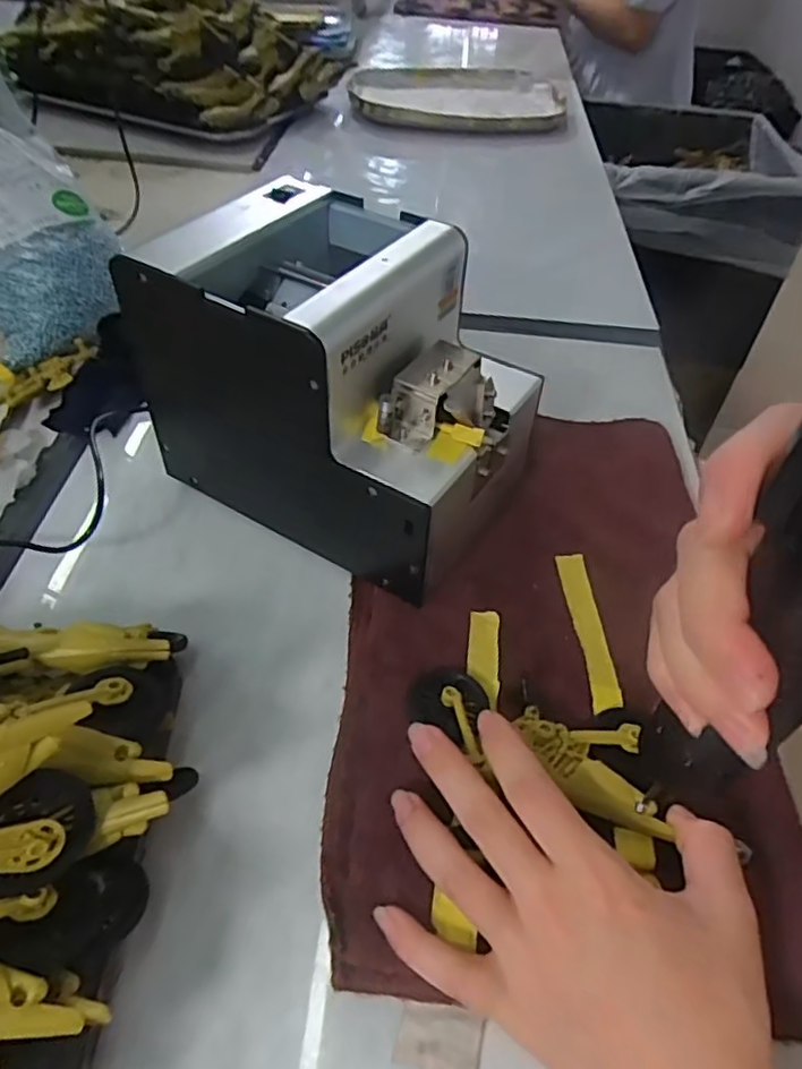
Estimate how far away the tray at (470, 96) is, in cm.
93.1
